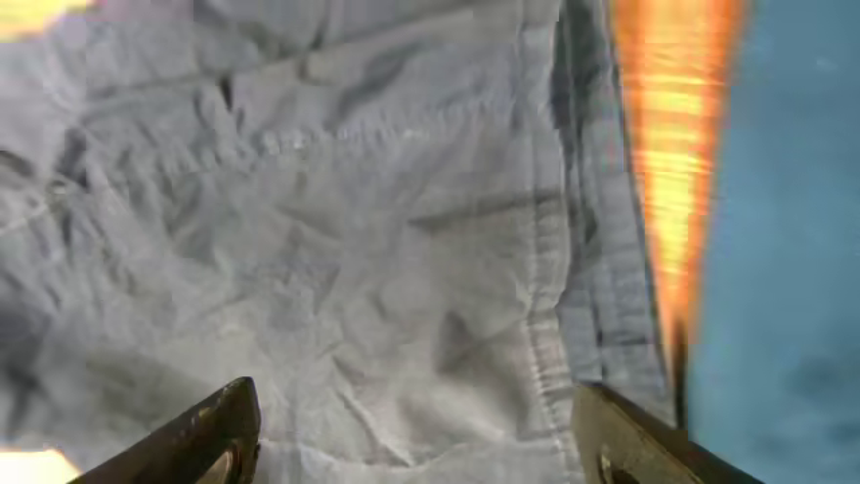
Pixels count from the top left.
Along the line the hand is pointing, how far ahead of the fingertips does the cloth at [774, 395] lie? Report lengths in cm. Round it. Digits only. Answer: 4
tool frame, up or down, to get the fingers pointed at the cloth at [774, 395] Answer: down
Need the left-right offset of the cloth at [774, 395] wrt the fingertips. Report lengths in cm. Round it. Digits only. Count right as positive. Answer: 12
